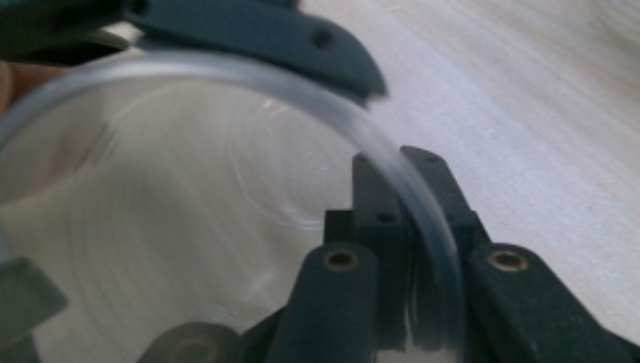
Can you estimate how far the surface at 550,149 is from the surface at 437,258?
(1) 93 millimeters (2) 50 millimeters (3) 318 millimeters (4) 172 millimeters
(1) 93 millimeters
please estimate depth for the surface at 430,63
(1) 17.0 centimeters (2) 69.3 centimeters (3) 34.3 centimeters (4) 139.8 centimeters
(1) 17.0 centimeters
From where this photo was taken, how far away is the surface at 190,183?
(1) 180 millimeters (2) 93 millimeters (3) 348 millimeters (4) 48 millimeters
(1) 180 millimeters
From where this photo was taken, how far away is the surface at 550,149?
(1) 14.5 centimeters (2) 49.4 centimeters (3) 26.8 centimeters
(1) 14.5 centimeters
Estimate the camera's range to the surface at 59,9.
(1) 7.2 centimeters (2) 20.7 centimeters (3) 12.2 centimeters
(1) 7.2 centimeters
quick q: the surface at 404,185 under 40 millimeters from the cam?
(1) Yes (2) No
(2) No
